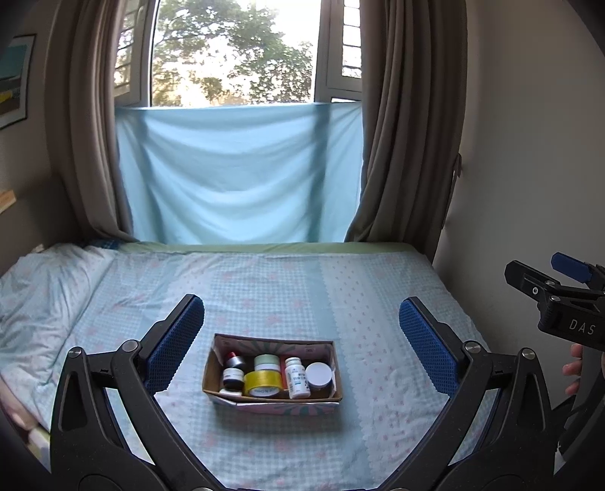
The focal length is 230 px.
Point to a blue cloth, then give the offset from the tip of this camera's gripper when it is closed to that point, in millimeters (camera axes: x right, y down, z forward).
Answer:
[238, 170], offset (-315, -335, 956)

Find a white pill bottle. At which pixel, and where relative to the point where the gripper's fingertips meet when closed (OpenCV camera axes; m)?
[297,377], offset (-0.012, 0.308, 0.337)

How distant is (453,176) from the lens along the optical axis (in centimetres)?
91.0

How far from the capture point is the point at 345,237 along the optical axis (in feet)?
3.90

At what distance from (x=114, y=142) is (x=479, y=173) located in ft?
5.58

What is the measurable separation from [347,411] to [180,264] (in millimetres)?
835

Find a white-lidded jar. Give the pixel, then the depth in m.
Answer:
(318,375), 0.502 m

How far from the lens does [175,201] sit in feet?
3.69

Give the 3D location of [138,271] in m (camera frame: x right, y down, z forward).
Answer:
(-0.710, 0.174, 0.822)

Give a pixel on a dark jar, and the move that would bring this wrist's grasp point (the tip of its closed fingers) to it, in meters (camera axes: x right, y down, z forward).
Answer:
(232, 377), offset (-0.173, 0.329, 0.346)

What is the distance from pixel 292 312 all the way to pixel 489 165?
986 millimetres

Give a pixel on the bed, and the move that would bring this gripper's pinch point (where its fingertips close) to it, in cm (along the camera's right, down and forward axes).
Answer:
(340, 286), offset (14.3, 17.3, 72.0)

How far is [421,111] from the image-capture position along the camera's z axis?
0.80m

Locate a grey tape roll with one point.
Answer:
(238, 360)

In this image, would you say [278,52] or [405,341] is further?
[278,52]

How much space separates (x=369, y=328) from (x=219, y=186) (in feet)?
3.08

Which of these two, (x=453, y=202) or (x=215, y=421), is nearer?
(x=215, y=421)

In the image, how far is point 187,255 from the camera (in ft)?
3.06

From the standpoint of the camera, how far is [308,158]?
1.10 m

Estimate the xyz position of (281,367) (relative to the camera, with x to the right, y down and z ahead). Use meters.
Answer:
(-0.054, 0.356, 0.534)

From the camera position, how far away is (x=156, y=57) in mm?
756

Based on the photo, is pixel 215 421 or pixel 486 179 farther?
pixel 486 179

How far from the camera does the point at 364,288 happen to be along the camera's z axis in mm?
843
